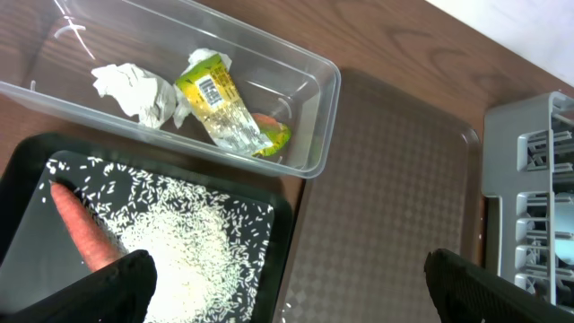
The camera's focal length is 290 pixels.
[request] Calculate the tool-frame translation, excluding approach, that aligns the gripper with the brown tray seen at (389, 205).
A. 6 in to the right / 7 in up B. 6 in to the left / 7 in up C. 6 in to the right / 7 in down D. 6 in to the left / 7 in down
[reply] C. 6 in to the right / 7 in down
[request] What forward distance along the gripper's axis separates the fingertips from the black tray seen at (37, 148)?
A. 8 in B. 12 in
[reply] A. 8 in
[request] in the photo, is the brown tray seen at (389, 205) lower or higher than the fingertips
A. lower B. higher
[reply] B. higher
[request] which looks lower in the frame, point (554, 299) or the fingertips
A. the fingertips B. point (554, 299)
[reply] B. point (554, 299)
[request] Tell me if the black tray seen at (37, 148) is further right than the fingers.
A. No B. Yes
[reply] A. No
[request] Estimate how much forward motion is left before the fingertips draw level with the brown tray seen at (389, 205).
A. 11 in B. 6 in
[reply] A. 11 in
